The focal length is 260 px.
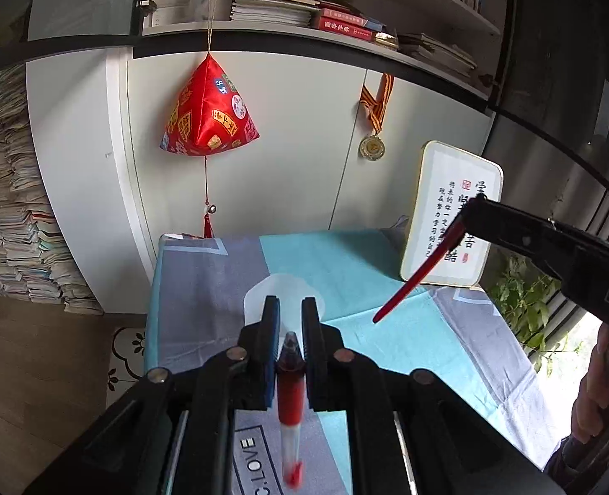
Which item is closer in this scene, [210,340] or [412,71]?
[210,340]

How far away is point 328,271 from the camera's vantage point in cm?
40.6

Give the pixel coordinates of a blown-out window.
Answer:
[586, 343]

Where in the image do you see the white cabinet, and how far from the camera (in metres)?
(292, 154), 0.572 metres

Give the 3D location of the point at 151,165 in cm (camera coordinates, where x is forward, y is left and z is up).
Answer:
(48.5, 34.4, 18.4)

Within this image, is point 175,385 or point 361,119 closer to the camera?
point 175,385

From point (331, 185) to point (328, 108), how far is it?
0.205 meters

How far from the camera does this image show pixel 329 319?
0.337m

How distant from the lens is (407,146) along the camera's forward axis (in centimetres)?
63.1

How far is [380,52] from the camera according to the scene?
0.450 m

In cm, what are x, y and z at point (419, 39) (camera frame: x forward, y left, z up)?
(51.7, -35.0, 61.1)

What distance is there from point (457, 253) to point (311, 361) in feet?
1.385

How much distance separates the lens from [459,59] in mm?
561

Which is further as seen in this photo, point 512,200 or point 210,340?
point 512,200

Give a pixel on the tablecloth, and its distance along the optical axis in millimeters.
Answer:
[356, 268], 421 millimeters

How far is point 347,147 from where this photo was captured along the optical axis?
23.37 inches

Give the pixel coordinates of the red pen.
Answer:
(291, 405)

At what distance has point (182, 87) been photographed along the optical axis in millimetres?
394

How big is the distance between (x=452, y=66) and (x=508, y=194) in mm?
474

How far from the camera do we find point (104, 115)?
0.327 meters

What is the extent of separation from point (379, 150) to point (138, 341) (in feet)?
3.153
